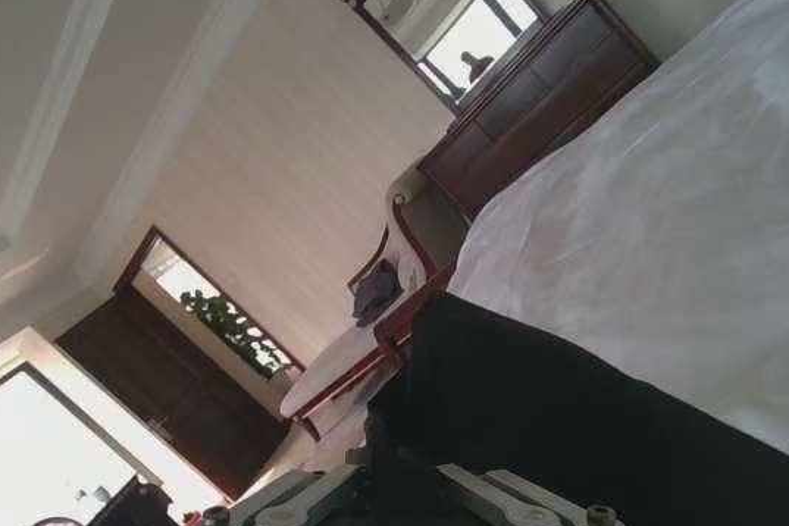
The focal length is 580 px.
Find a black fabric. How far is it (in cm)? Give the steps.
Position in the image: (381, 288)
Endpoints: (353, 315), (396, 272)
Size in pixels = √((396 − 353)² + (315 − 272)²) = 61 px
Actual size ≈ 39.1 cm
Depth = focal length × actual size ÷ size in pixels = 580 × 39.1 ÷ 61 = 371.8 cm
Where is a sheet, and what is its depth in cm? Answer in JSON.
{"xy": [667, 241], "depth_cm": 58.7}
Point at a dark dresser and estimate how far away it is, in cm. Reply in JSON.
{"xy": [569, 72], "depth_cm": 268.9}
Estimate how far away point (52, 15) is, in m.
2.69
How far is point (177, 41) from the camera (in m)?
3.54
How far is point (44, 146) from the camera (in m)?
3.31
